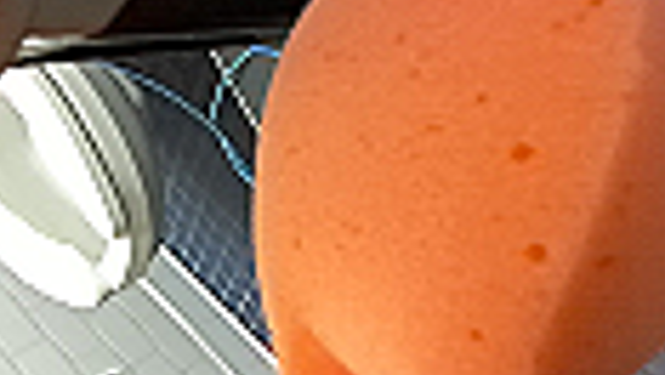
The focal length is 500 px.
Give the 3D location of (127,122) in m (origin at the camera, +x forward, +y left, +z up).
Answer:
(0.671, 0.265, 0.084)

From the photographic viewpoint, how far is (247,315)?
119.5 centimetres

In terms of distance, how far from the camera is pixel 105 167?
0.65m

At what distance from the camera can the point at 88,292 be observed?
81.8cm

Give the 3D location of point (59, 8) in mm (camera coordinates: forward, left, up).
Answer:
(145, 75, 49)

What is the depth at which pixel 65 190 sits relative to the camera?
0.88 m

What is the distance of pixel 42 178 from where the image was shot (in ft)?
2.97

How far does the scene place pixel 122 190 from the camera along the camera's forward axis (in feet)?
2.16

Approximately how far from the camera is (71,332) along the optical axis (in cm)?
118.8

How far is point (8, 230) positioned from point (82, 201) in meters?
0.14

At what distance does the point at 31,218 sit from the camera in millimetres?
866

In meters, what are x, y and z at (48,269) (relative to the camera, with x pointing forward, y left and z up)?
(0.867, 0.484, -0.142)

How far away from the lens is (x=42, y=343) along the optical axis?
115.6 centimetres
